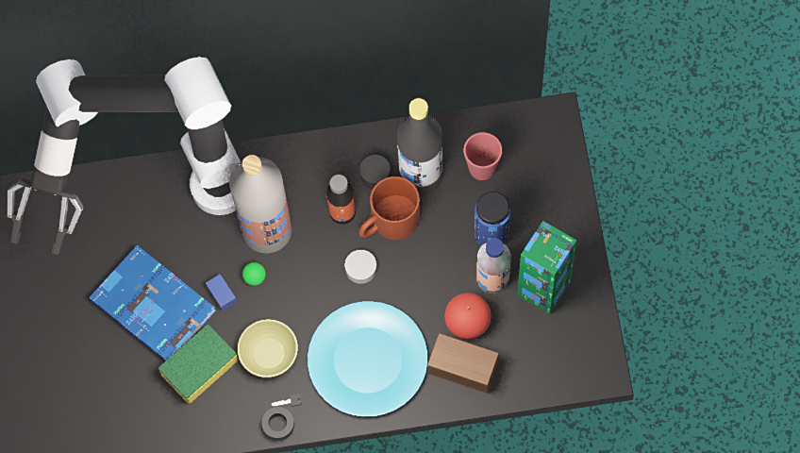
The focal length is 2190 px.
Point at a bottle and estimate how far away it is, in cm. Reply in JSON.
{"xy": [420, 148], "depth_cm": 367.2}
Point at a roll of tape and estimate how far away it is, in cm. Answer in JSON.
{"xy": [273, 414], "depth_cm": 370.7}
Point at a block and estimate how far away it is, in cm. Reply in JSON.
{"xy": [221, 292], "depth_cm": 377.9}
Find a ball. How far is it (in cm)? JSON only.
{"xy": [254, 274], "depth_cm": 377.2}
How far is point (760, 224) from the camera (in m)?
4.753
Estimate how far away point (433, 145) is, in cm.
367.9
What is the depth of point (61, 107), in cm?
358.3
